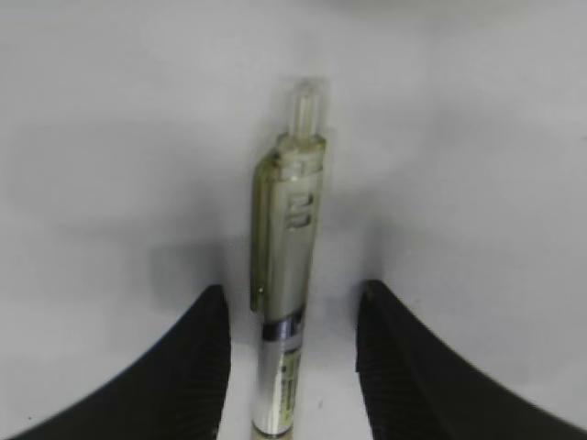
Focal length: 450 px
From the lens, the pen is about 11 cm away.
